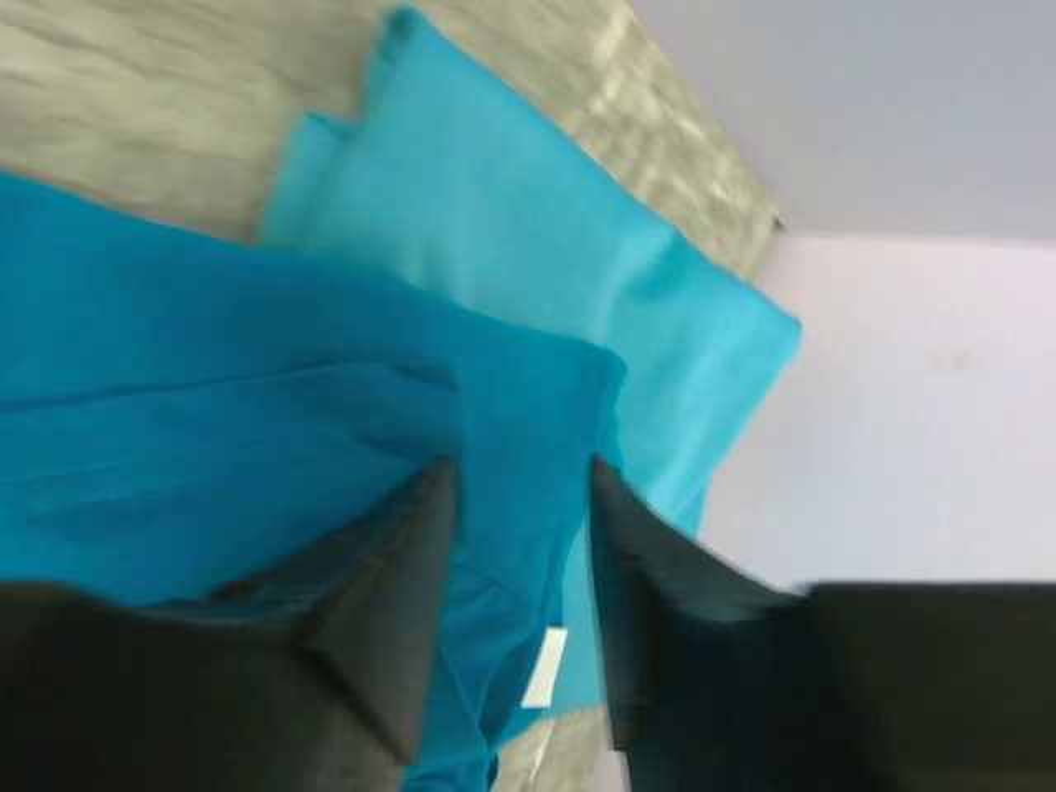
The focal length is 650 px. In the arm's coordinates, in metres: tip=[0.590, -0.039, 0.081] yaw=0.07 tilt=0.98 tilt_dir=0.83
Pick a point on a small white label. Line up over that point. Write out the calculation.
Small white label: pixel (545, 677)
Where the gripper would land: (429, 439)
Offset right in the picture ≈ 0.035 m
Offset up in the picture ≈ -0.089 m
Picture right, in the arm's axes = (cos(yaw), sin(yaw)) = (cos(0.07), sin(0.07)) = (0.998, 0.070)
Picture up, in the arm's axes = (-sin(yaw), cos(yaw)) = (-0.070, 0.998)
Move = offset right * picture right + offset up * picture up = 0.035 * (0.998, 0.070) + (-0.089) * (-0.070, 0.998) = (0.041, -0.086) m
Goal = tip + move = (0.590, -0.039) + (0.041, -0.086) = (0.631, -0.125) m
Distance to move = sqrt(0.041^2 + (-0.086)^2) = 0.095 m
Lined up to begin with (within 0.02 m)? 0.095 >= 0.02, so no
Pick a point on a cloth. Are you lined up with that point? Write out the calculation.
Cloth: pixel (456, 193)
Where the gripper would land: (429, 439)
Offset right in the picture ≈ 0.019 m
Offset up in the picture ≈ 0.063 m
Picture right, in the arm's axes = (cos(yaw), sin(yaw)) = (cos(0.07), sin(0.07)) = (0.998, 0.070)
Picture up, in the arm's axes = (-sin(yaw), cos(yaw)) = (-0.070, 0.998)
Move = offset right * picture right + offset up * picture up = 0.019 * (0.998, 0.070) + 0.063 * (-0.070, 0.998) = (0.015, 0.064) m
Goal = tip + move = (0.590, -0.039) + (0.015, 0.064) = (0.605, 0.025) m
Distance to move = sqrt(0.015^2 + 0.064^2) = 0.066 m
Lined up (within 0.02 m)? 0.066 >= 0.02, so no
